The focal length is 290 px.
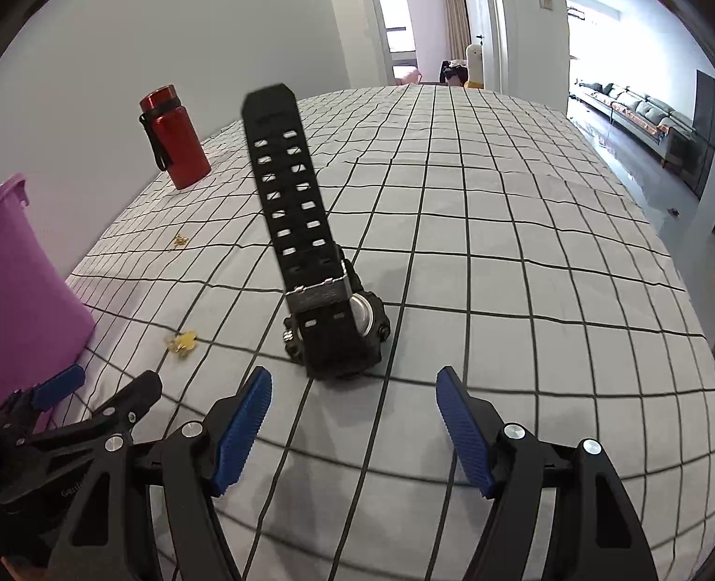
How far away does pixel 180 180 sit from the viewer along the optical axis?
1.295 feet

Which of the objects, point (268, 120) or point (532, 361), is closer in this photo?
point (268, 120)

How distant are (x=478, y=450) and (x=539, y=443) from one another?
0.019 metres

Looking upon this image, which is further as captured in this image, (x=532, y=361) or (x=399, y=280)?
(x=399, y=280)

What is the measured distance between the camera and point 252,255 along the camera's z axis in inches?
8.87

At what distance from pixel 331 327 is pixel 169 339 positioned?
149 millimetres

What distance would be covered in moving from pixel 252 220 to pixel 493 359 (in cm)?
24.1

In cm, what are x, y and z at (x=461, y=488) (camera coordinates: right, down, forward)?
(4.5, 8.4, 9.7)

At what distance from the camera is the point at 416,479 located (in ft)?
0.340

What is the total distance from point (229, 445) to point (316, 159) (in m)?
0.345

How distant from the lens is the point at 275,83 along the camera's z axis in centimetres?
88.2

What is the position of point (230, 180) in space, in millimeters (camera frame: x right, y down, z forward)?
(-179, -160, 363)

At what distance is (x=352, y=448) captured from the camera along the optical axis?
118mm

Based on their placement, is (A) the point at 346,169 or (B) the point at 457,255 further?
(A) the point at 346,169

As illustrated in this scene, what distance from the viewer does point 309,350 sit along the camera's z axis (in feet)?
0.370

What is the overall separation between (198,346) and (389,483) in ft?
0.481

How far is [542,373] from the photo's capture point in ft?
0.404

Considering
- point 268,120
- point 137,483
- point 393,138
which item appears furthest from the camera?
point 393,138

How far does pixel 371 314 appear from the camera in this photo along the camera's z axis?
13.8 centimetres

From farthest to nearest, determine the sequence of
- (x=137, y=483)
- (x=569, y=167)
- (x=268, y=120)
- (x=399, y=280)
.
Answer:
(x=569, y=167)
(x=399, y=280)
(x=268, y=120)
(x=137, y=483)

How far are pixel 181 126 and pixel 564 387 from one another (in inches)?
21.57

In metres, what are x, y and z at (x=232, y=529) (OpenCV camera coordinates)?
(-0.060, 0.113, 0.093)

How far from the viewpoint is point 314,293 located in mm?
103
